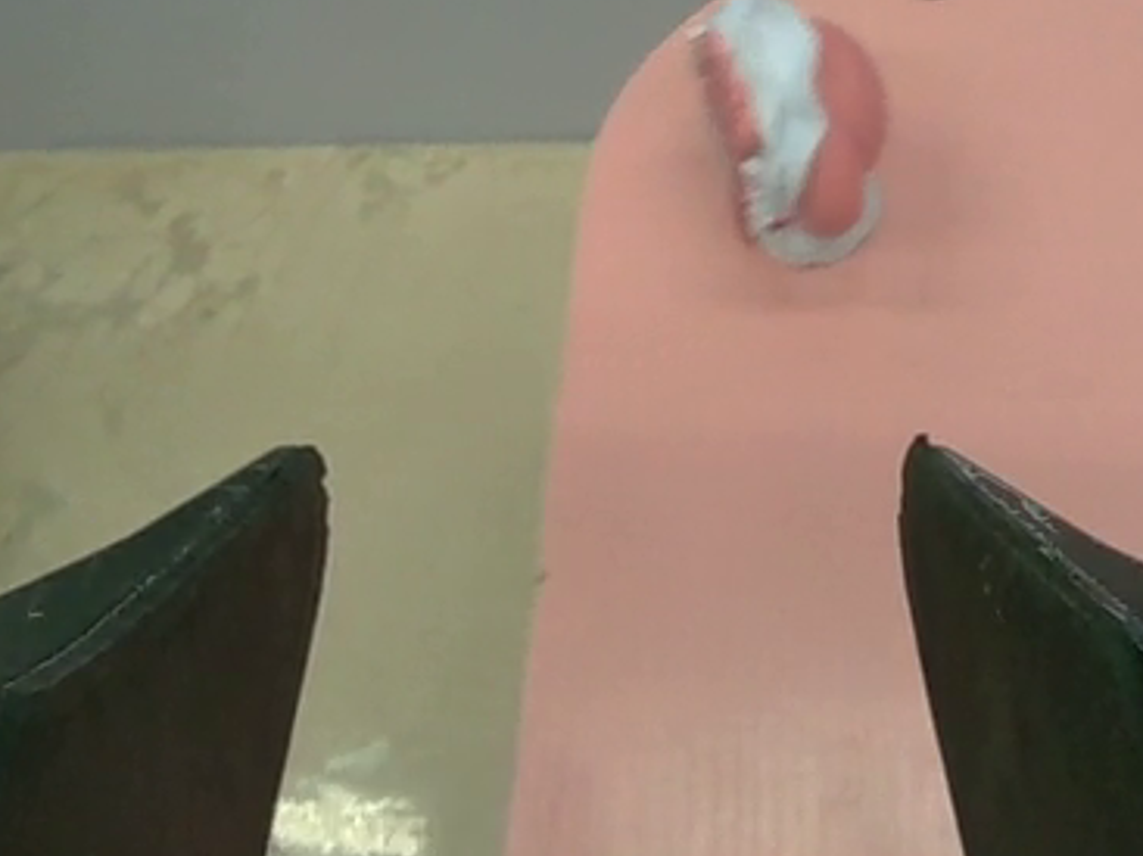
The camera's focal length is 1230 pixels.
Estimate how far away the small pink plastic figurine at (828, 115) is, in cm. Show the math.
Real size ≈ 3.5 cm
Edges: (727, 144), (883, 100)
Apparent size = √((883 − 727)² + (144 − 100)²) = 162 px
Distance = focal length × real size ÷ apparent size = 1230 × 3.5 ÷ 162 = 26.6 cm
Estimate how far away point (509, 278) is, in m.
0.728
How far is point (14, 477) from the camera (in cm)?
69.8
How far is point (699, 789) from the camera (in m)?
0.236
